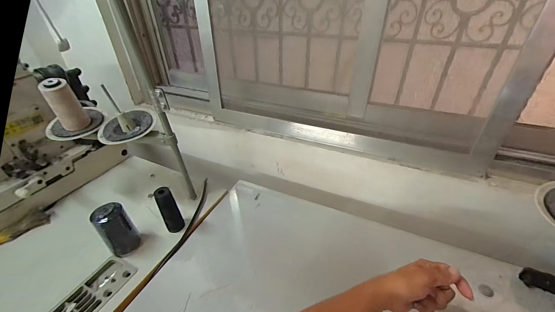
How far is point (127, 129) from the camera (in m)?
0.560
